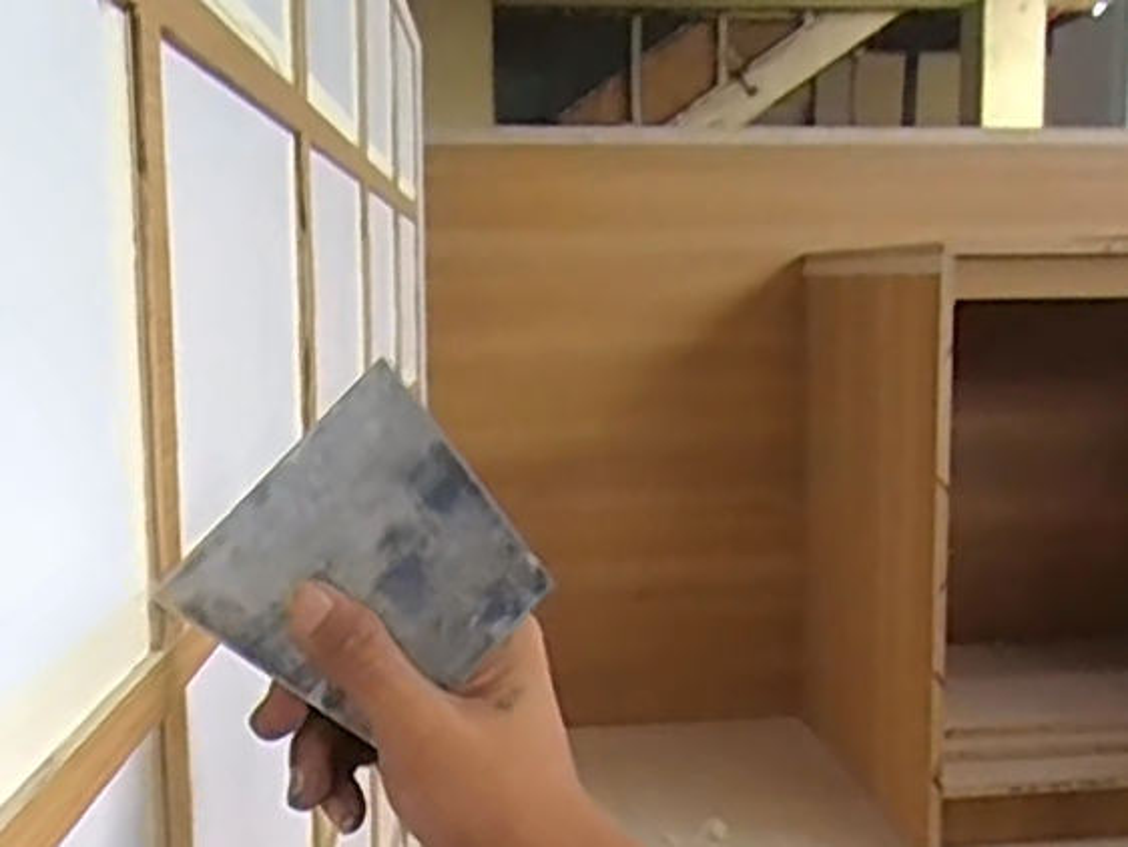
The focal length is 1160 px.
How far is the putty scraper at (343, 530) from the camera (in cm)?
40.7
